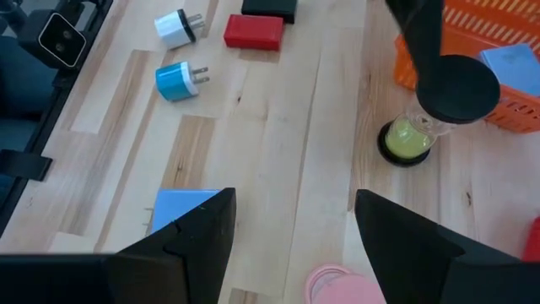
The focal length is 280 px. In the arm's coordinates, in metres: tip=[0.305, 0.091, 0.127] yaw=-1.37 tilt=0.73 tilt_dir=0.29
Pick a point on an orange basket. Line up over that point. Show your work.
Orange basket: pixel (486, 24)
Going straight down, the gripper lands at: (295, 232)
Error right in the picture: about 0.198 m
Error up in the picture: about 0.197 m
Picture right, in the arm's axes = (cos(yaw), sin(yaw)) = (cos(-1.37), sin(-1.37)) = (0.199, -0.980)
Picture up, in the arm's axes = (-sin(yaw), cos(yaw)) = (0.980, 0.199)
Move = error right * picture right + error up * picture up = 0.198 * (0.199, -0.980) + 0.197 * (0.980, 0.199) = (0.232, -0.155) m
Target = tip + move = (0.305, 0.091) + (0.232, -0.155) = (0.537, -0.064) m
Distance to move = sqrt(0.232^2 + (-0.155)^2) = 0.279 m
Lined up already (within 0.02 m)? 0.279 >= 0.02, so no
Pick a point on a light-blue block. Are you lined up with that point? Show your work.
Light-blue block: pixel (177, 202)
Going straight down, the gripper lands at: (295, 232)
Error right in the picture: about -0.098 m
Error up in the picture: about 0.023 m
Picture right, in the arm's axes = (cos(yaw), sin(yaw)) = (cos(-1.37), sin(-1.37)) = (0.199, -0.980)
Picture up, in the arm's axes = (-sin(yaw), cos(yaw)) = (0.980, 0.199)
Move = error right * picture right + error up * picture up = -0.098 * (0.199, -0.980) + 0.023 * (0.980, 0.199) = (0.003, 0.101) m
Target = tip + move = (0.305, 0.091) + (0.003, 0.101) = (0.308, 0.192) m
Distance to move = sqrt(0.003^2 + 0.101^2) = 0.101 m
Lined up (within 0.02 m)? 0.101 >= 0.02, so no
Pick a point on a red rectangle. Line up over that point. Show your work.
Red rectangle: pixel (254, 32)
Going straight down, the gripper lands at: (295, 232)
Error right in the picture: about -0.038 m
Error up in the picture: about 0.207 m
Picture right, in the arm's axes = (cos(yaw), sin(yaw)) = (cos(-1.37), sin(-1.37)) = (0.199, -0.980)
Picture up, in the arm's axes = (-sin(yaw), cos(yaw)) = (0.980, 0.199)
Move = error right * picture right + error up * picture up = -0.038 * (0.199, -0.980) + 0.207 * (0.980, 0.199) = (0.195, 0.078) m
Target = tip + move = (0.305, 0.091) + (0.195, 0.078) = (0.500, 0.169) m
Distance to move = sqrt(0.195^2 + 0.078^2) = 0.210 m
Lined up already (within 0.02 m)? 0.210 >= 0.02, so no
